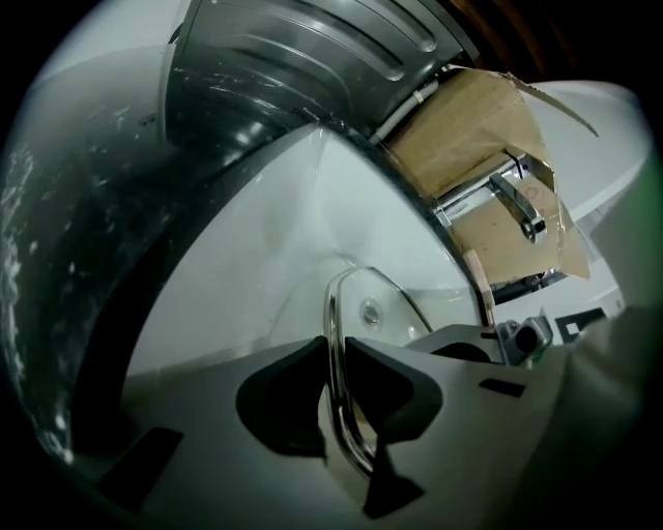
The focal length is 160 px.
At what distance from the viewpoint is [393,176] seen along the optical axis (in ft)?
0.502

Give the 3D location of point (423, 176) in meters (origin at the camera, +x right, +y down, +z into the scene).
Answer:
(0.172, -0.165, 0.250)

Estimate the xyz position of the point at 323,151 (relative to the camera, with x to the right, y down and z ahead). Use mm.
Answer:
(-9, -122, 149)

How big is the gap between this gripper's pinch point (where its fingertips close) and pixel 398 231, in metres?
0.171

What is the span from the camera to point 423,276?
280 mm

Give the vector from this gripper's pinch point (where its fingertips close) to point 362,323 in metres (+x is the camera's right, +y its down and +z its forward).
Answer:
(0.040, 0.044, 0.132)

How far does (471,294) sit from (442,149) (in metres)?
0.316

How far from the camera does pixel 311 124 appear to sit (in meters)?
0.075

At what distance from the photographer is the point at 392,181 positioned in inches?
6.28

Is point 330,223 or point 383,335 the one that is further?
point 383,335

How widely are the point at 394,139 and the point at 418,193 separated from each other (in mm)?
267

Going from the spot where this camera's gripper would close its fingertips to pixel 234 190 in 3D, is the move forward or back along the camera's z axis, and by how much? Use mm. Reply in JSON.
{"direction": "back", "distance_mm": 71}

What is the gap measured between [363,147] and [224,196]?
153 millimetres

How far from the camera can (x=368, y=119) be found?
0.883 ft

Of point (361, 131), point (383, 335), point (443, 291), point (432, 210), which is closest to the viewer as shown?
point (361, 131)

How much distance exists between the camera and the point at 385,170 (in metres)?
0.149

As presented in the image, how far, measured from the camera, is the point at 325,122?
0.369 feet

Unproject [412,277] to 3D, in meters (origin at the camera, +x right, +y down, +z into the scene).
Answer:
(0.157, 0.029, 0.285)

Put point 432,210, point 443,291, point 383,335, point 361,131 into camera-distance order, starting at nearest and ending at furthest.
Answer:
point 361,131, point 432,210, point 383,335, point 443,291

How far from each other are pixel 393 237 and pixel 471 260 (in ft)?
0.770

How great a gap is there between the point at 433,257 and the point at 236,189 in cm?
28.7

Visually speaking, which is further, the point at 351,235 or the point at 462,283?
the point at 462,283

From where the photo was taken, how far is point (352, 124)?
0.433ft

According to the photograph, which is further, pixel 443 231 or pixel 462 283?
pixel 462 283

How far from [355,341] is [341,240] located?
16.6 cm

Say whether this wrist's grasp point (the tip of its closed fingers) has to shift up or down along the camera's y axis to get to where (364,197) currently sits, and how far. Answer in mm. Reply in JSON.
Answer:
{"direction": "up", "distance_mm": 136}

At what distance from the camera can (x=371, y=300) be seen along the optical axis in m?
0.274
